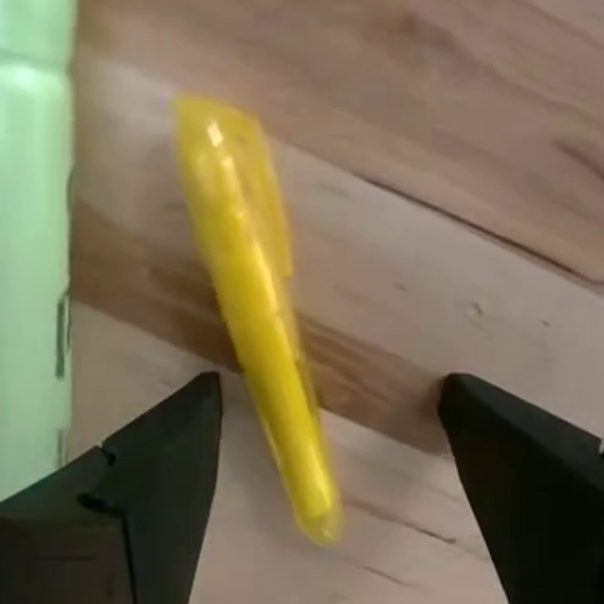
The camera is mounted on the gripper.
(1) how much left or right till im lined up with the pale green marker at (17, 31)
Give it in meters. Use signs: + is right.
Solution: -0.051
(2) how much left or right till im lined up with the yellow marker at (230, 178)
Give it in meters. Use signs: + is right.
Solution: -0.020
(3) To get the yellow marker at (230, 178) straight ahead of the gripper, up or down in its camera view?
Solution: up
